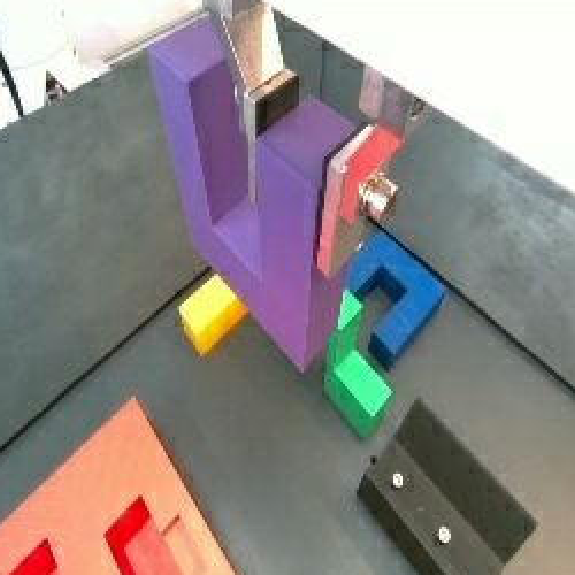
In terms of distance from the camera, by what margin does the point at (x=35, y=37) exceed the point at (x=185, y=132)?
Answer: 25.2 centimeters
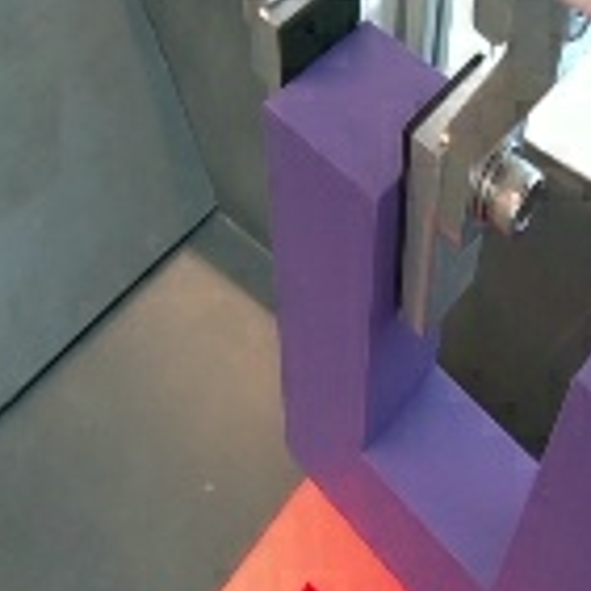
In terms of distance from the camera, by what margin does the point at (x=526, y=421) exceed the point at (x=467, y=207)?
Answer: 30.5 centimeters
